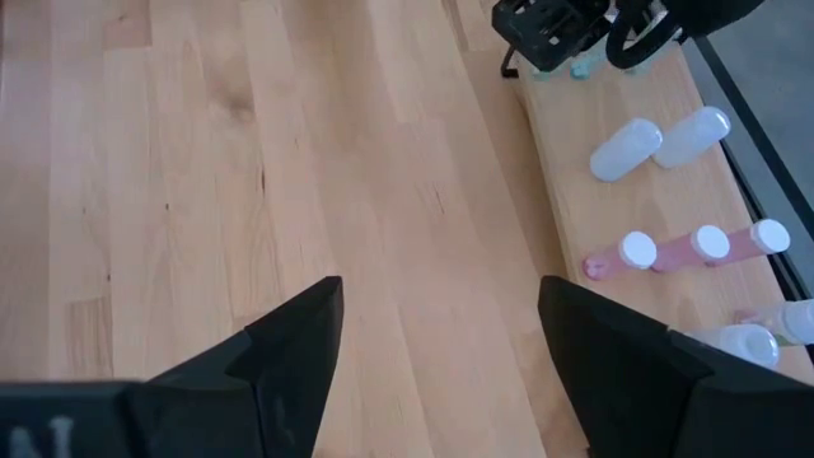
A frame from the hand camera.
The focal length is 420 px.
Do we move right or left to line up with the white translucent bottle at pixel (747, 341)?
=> Right.
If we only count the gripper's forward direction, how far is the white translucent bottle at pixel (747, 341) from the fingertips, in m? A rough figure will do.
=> 0.15 meters.
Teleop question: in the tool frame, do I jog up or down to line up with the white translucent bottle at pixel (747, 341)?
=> Down.
